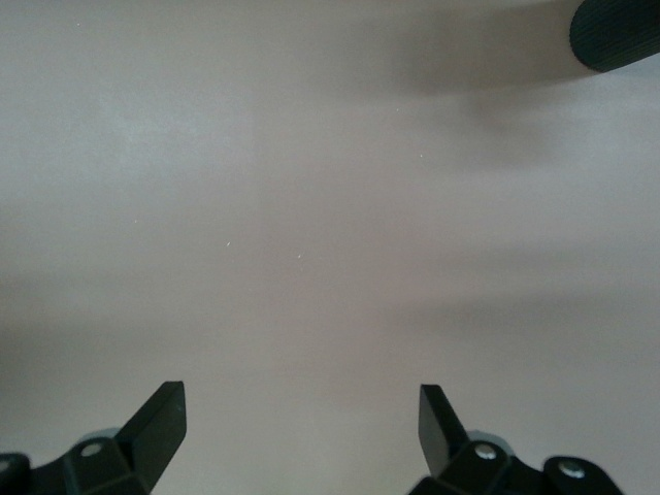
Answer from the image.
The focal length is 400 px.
What is the distance between the camera and the surface at (150, 210)?
1: 15.3 centimeters
2: 28.9 centimeters
3: 103.8 centimeters
4: 54.8 centimeters
4

Give me the range from the camera to the surface at (585, 58).
1: 48.2 centimeters
2: 31.3 centimeters
3: 20.3 centimeters
1

For this image, determine the depth of the surface at (254, 31).
1: 145.4 centimeters
2: 50.3 centimeters
3: 29.6 centimeters
4: 85.5 centimeters
2

Say the depth of the surface at (387, 116).
1: 51.8 centimeters
2: 97.8 centimeters
1

Report the point-to-point distance between the surface at (233, 387) and the surface at (387, 116).
1: 67.8 centimeters
2: 19.1 centimeters
3: 29.1 centimeters
4: 44.4 centimeters
4

